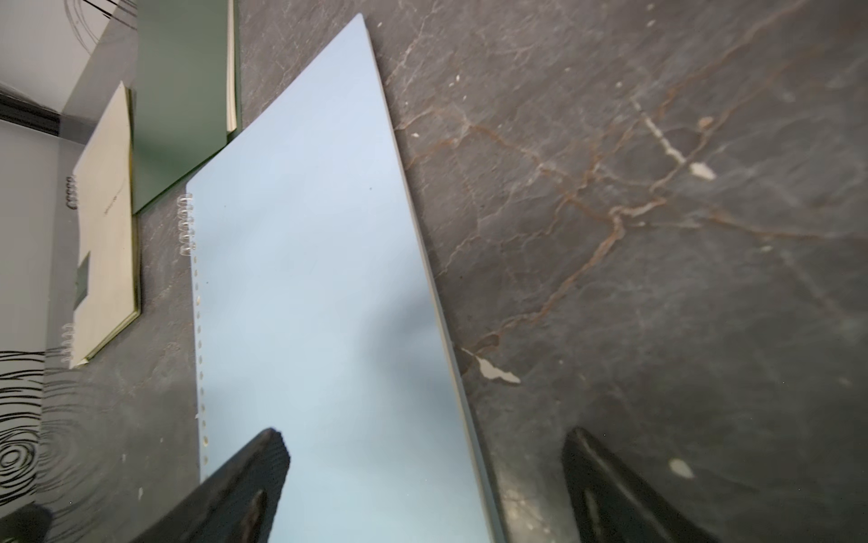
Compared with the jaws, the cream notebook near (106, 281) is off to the left.
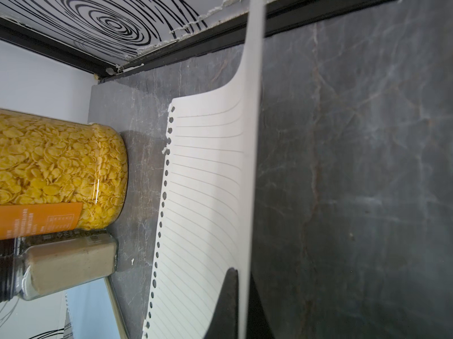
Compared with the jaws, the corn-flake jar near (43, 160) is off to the left.
